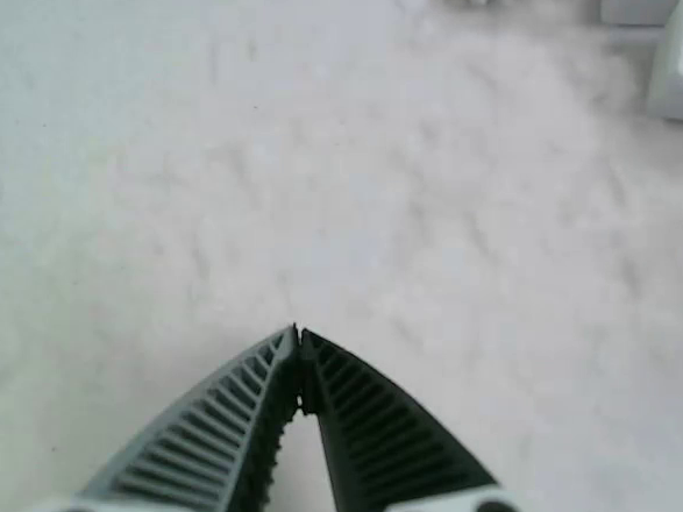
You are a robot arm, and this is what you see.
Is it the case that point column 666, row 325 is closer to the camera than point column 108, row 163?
Yes.
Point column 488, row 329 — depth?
14.7 centimetres.
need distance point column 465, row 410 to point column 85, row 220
14.4 centimetres.
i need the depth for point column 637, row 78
15.9 centimetres.
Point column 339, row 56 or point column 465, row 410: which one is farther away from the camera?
Point column 339, row 56.
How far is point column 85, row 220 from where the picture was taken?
18.8 centimetres.
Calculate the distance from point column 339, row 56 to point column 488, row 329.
10.8 centimetres.
